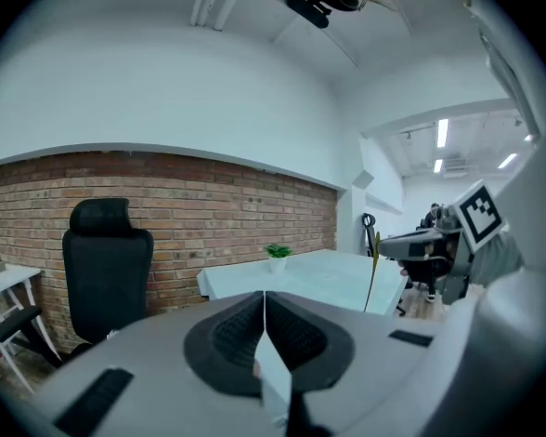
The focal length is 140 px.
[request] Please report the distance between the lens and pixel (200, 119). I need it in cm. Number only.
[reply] 63.7
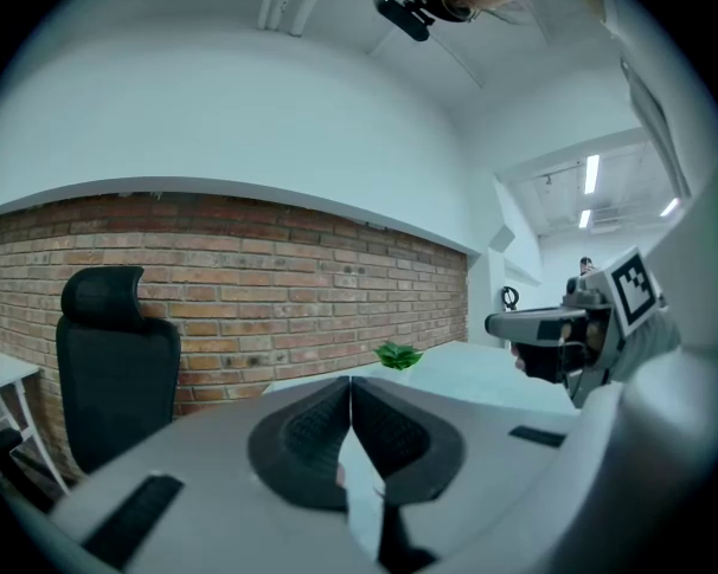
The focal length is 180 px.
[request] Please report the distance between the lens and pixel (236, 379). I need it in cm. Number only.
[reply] 50.5
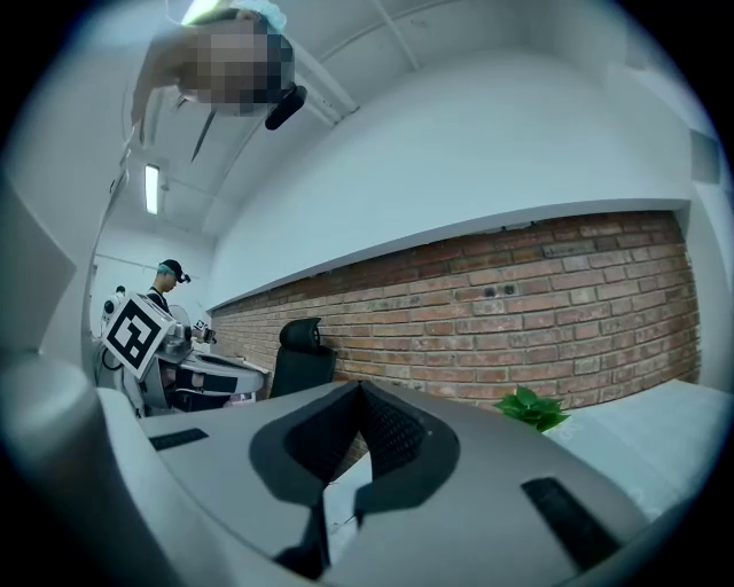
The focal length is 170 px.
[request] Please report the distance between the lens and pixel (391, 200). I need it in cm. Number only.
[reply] 68.4
